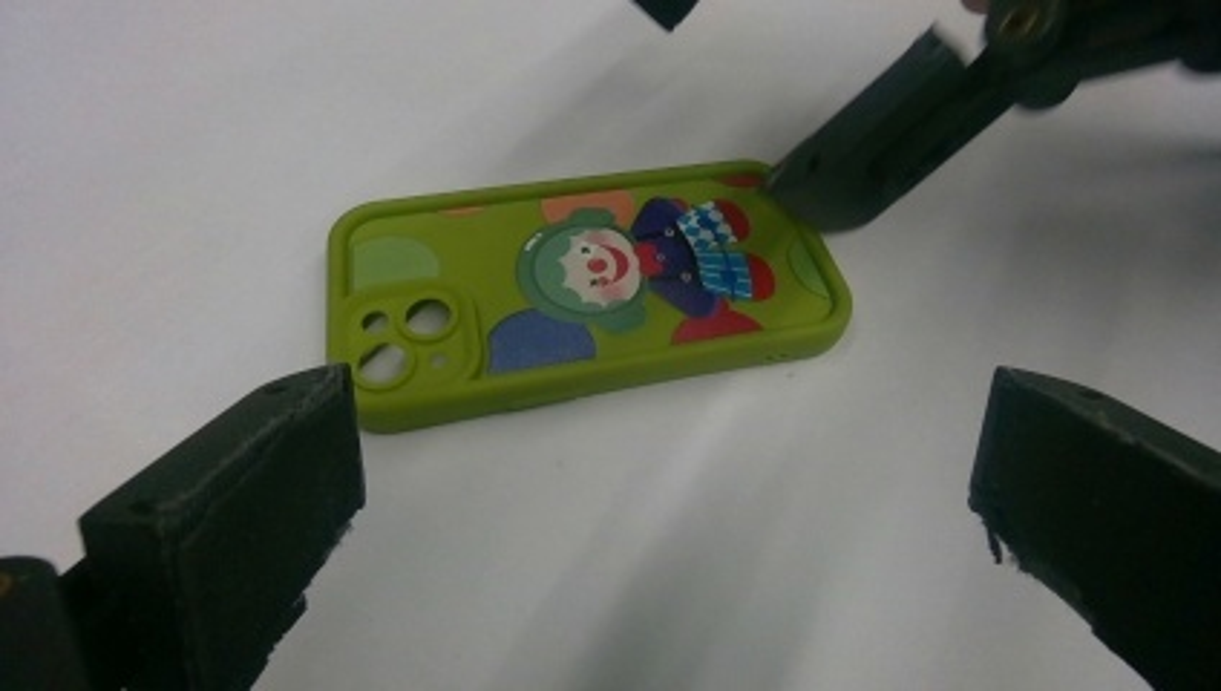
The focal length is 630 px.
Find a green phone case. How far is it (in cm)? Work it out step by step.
Location: (522, 295)
Opposite edges: (329, 327), (819, 237)
Span in pixels = sqrt((819 - 329)**2 + (327 - 237)**2) = 498 px
Actual span ~ 14.9 cm
Distance = focal length * actual span / span in pixels = 630 * 14.9 / 498 = 18.8 cm
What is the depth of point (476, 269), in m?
0.185
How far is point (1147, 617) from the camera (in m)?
0.067
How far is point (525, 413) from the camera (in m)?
0.173
